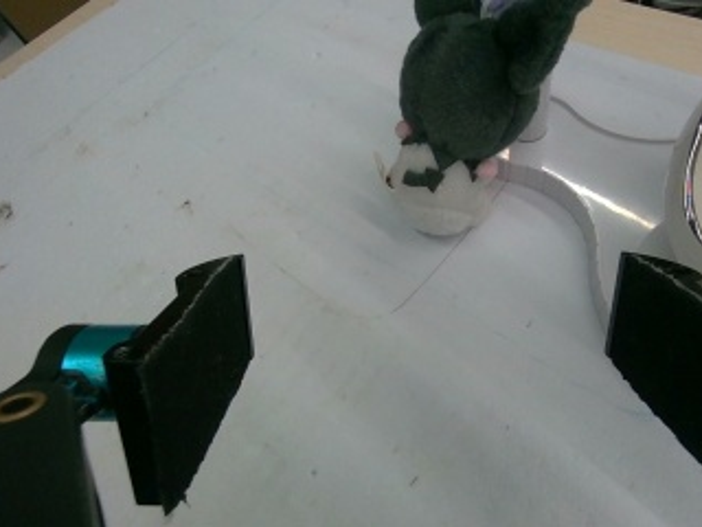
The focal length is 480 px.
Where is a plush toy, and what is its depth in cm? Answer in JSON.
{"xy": [488, 45], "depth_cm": 18.5}
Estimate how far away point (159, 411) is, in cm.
6.8
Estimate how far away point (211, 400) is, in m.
0.083
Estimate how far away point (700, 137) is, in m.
0.163
